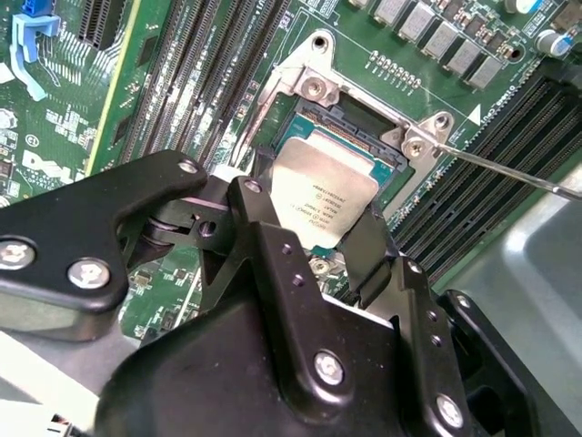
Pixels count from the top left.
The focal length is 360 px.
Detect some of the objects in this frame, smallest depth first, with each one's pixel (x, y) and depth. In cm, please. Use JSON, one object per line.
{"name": "thin metal rod", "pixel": [557, 189], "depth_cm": 9.5}
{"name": "blue plastic clip", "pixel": [23, 45], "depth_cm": 11.1}
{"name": "cylindrical capacitor", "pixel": [549, 42], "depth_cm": 11.8}
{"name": "black memory slot", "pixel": [179, 27], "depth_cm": 12.0}
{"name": "black memory slot", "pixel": [261, 38], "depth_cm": 12.2}
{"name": "black memory slot", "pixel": [195, 49], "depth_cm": 12.4}
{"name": "metal CPU socket bracket", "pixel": [308, 73], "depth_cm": 12.6}
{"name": "black memory slot", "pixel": [214, 70], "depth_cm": 12.8}
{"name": "green motherboard", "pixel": [188, 76], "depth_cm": 12.8}
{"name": "black memory slot", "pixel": [215, 81], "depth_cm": 13.0}
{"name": "black memory slot", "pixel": [537, 130], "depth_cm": 13.9}

